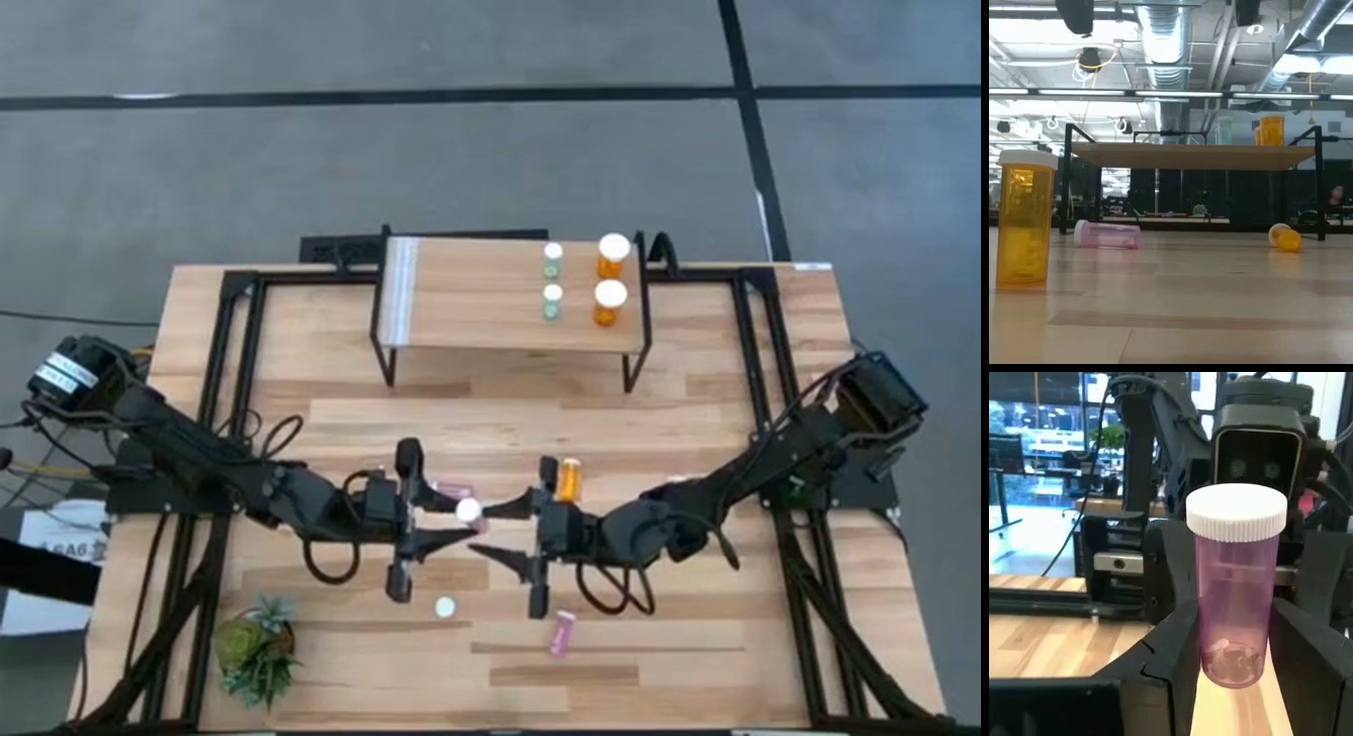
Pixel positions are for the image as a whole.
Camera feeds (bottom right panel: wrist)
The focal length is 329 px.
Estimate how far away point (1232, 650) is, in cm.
10.0
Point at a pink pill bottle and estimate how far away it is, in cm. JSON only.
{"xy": [1232, 582], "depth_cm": 8.9}
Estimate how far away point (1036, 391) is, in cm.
381.3
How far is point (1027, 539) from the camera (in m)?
3.54
